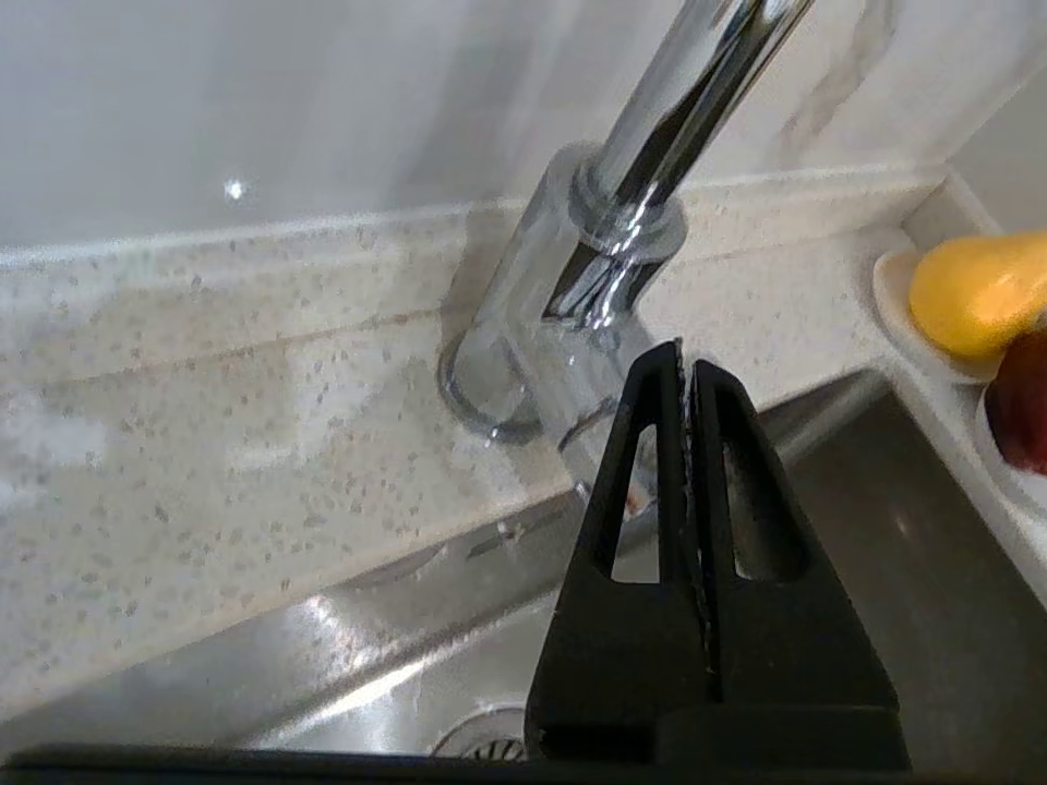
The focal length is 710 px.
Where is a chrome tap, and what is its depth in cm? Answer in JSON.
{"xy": [533, 369], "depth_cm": 24.5}
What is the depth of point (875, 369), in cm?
43.6
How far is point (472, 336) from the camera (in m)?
0.266
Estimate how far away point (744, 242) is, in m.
0.411
